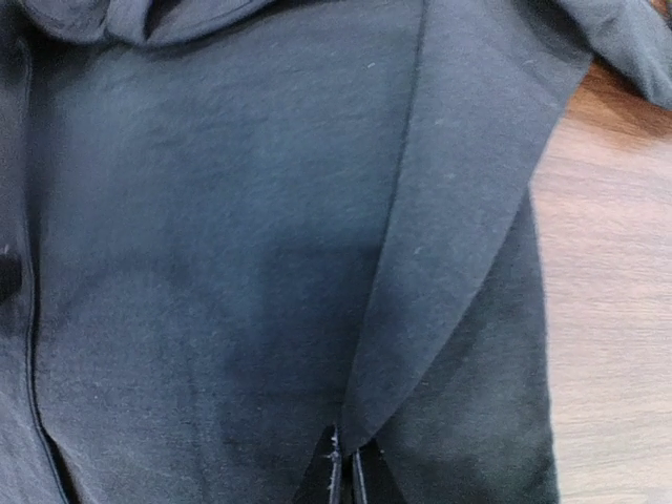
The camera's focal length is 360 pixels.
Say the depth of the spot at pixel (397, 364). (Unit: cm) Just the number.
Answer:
9.8
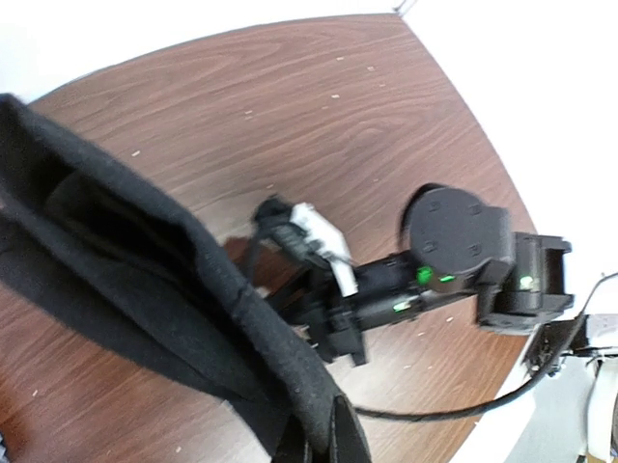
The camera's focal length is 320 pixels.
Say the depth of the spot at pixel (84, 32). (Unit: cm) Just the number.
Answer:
25.4
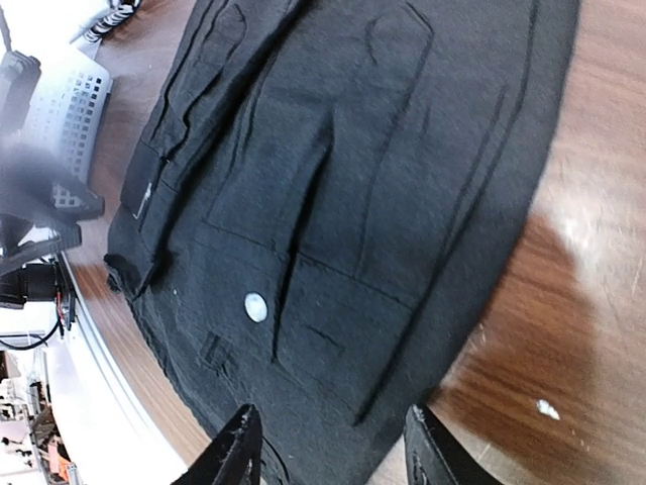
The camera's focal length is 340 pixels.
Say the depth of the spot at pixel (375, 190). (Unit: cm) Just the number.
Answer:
11.0
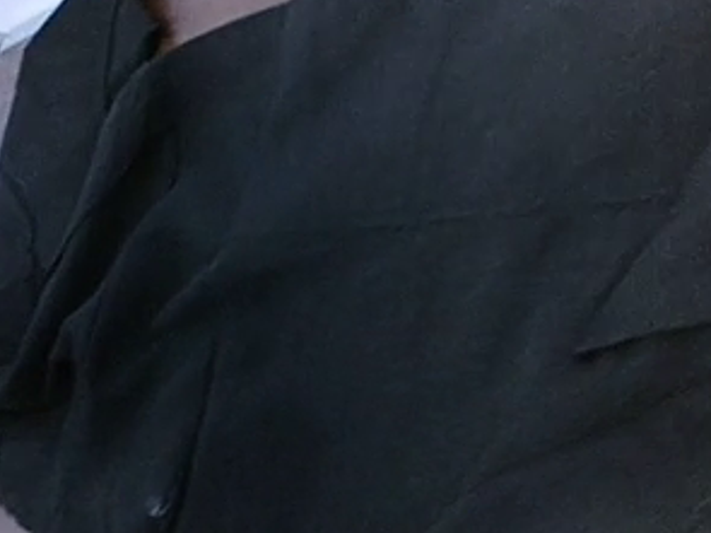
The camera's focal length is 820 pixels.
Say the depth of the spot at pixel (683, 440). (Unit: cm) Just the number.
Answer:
14.7
